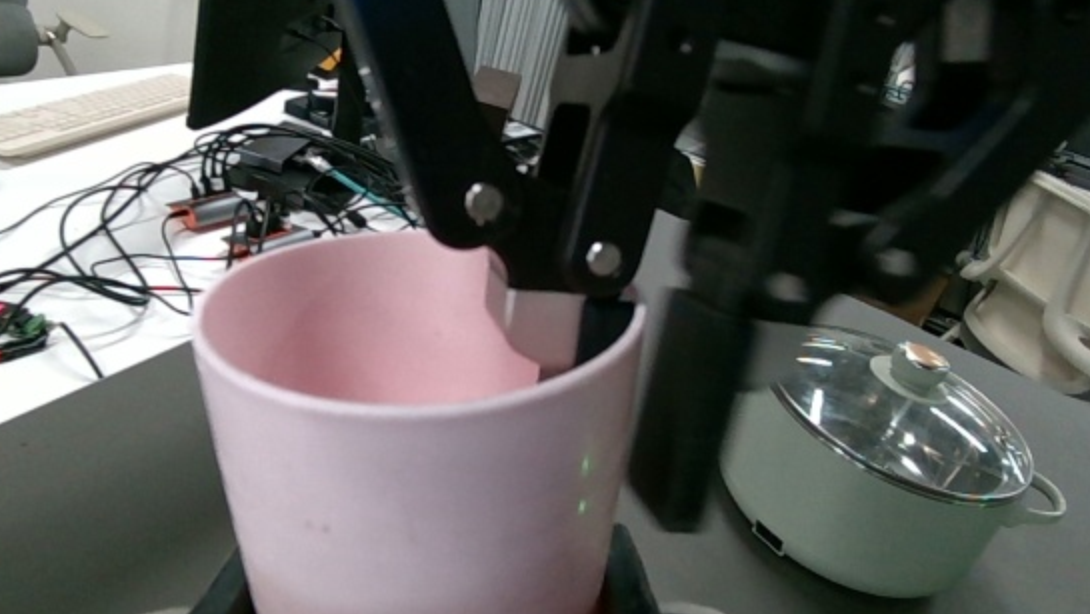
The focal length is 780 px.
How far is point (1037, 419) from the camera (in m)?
1.02
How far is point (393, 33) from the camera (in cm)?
10.5
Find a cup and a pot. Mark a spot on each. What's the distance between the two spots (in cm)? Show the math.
Cup: at (421, 473), depth ≈ 8.9 cm
Pot: at (883, 473), depth ≈ 60.9 cm
Gap in the image plane ≈ 34.0 cm
Depth gap = 60.9 − 8.9 = 52.0 cm
Straight-line distance = √(gap in the image plane² + depth gap²) = √(34.0² + 52.0²) = 62.1 cm
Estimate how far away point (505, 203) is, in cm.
11.4
